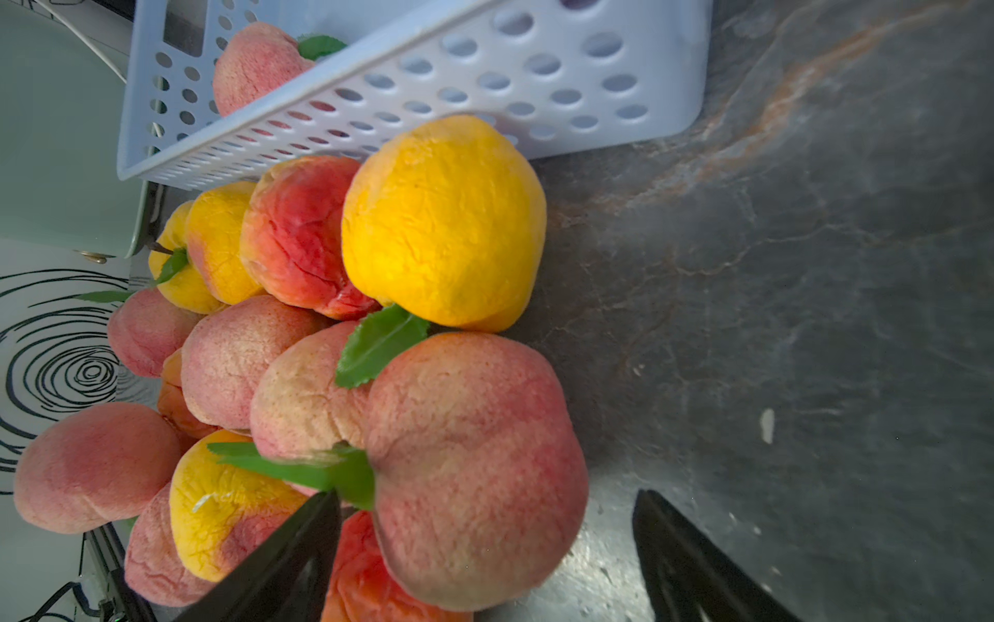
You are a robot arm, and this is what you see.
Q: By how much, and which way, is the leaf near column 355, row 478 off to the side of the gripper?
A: 3.5cm to the left
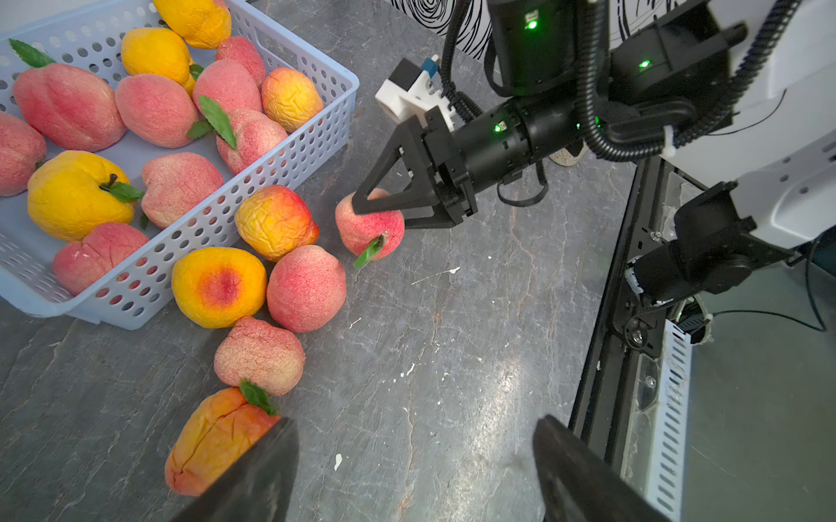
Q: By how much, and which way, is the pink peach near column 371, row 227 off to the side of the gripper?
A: 4.1cm to the left
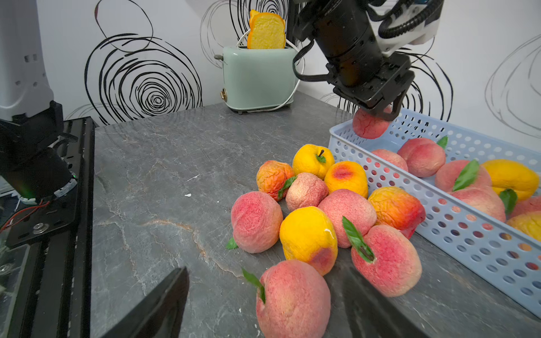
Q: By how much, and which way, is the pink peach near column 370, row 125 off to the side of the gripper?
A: 17.9cm to the right
